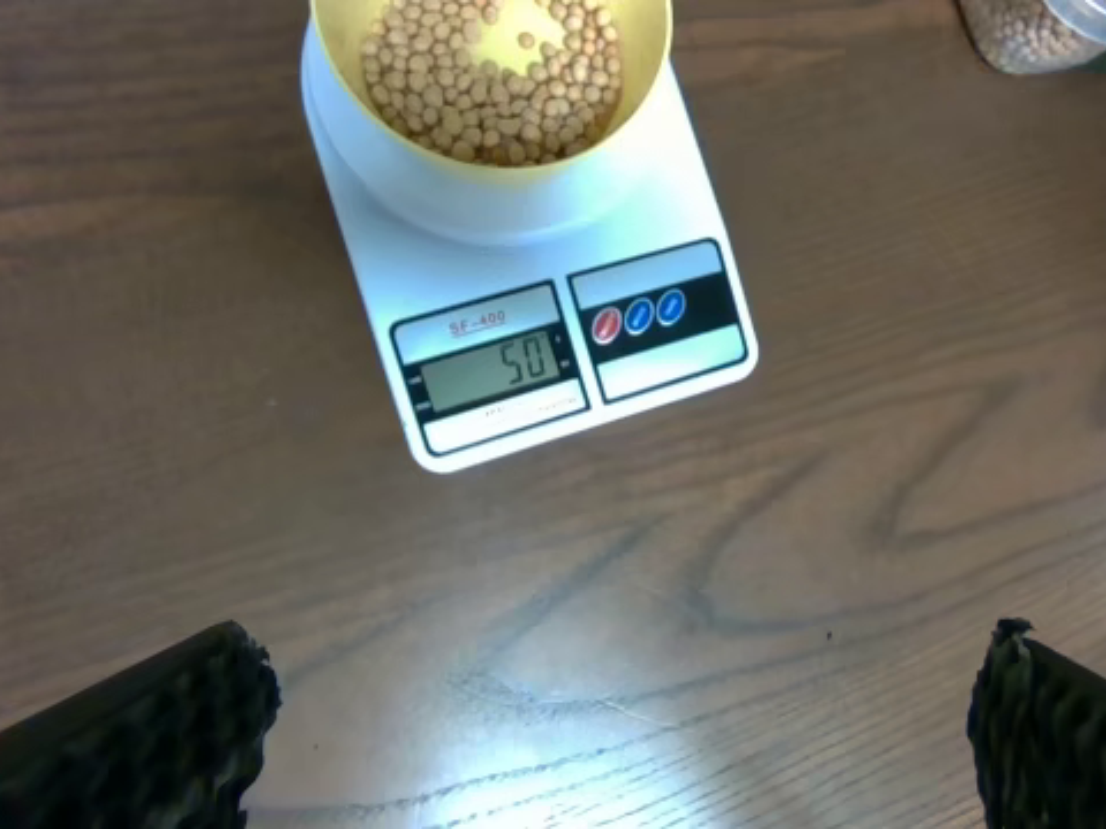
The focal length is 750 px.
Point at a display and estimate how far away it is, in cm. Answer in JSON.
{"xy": [514, 364], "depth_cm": 30.3}
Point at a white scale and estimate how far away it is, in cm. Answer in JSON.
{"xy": [561, 321], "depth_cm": 30.7}
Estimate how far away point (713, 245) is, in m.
0.322
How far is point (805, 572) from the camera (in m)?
0.339
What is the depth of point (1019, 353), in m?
0.373
